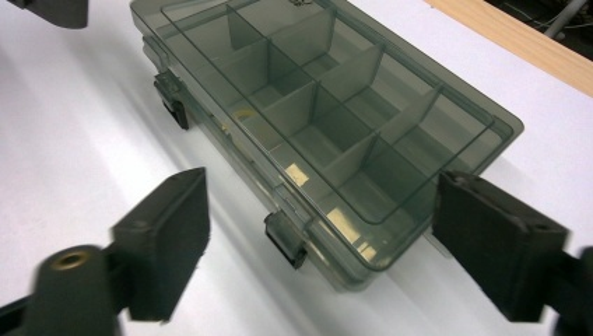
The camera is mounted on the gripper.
Estimate the camera's range to the spot at pixel (467, 289). (in inches)
6.5 inches

Estimate the camera's range to the spot at pixel (277, 65). (in inches)
8.1 inches

Estimate the camera's range to the spot at pixel (389, 170). (in inches)
7.0 inches

Estimate the camera's range to the spot at pixel (16, 185). (in inches)
7.1 inches

